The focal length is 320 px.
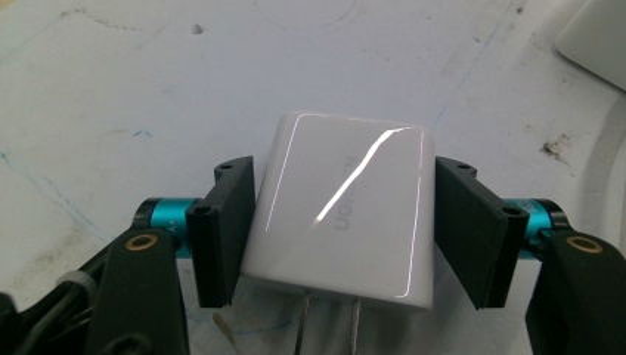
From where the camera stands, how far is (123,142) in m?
0.121

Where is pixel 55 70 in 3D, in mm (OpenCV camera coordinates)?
(-114, -47, 141)

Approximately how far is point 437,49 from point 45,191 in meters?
0.163

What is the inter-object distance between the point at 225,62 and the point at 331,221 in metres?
0.096

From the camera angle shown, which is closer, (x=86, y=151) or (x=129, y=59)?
(x=86, y=151)

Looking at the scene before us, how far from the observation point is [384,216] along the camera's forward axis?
0.076 metres

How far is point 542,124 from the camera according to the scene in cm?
11.8

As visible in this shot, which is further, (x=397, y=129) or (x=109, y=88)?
(x=109, y=88)

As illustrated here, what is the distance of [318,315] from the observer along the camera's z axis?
85 mm

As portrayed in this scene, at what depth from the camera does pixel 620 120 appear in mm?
117

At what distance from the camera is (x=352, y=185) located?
0.261 feet

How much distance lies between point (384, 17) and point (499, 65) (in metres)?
0.055

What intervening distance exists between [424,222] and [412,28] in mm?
105

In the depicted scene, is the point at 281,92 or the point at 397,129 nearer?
the point at 397,129

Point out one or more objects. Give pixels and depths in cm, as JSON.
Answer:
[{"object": "white charger", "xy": [343, 215], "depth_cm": 7.7}]

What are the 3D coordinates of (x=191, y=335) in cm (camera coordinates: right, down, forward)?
(-3.5, 4.6, 9.1)

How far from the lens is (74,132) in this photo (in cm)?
12.5

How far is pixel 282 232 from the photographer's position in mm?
76
